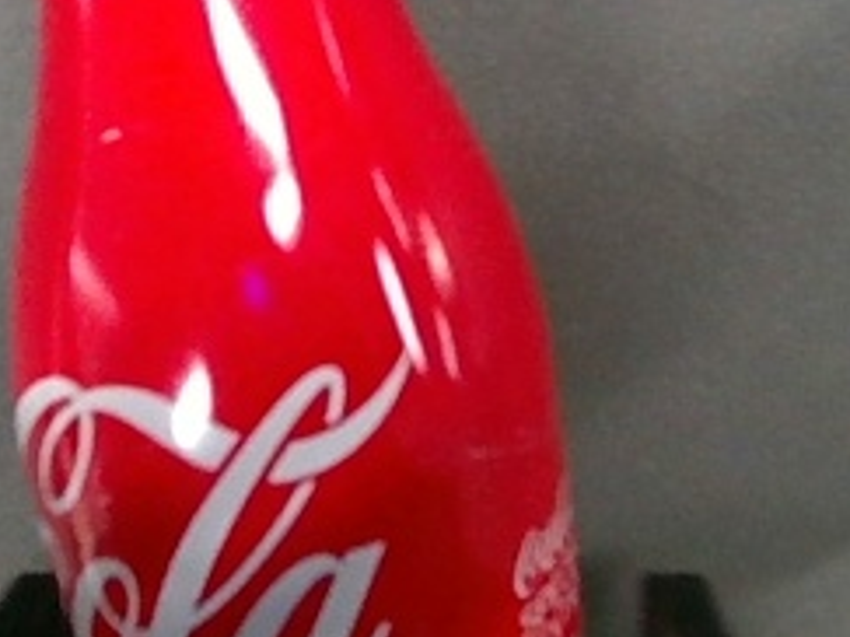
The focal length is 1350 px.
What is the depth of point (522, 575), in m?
0.125
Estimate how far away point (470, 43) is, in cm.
14.7
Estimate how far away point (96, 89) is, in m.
0.113
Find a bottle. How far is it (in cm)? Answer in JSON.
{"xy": [278, 376], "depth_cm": 11.2}
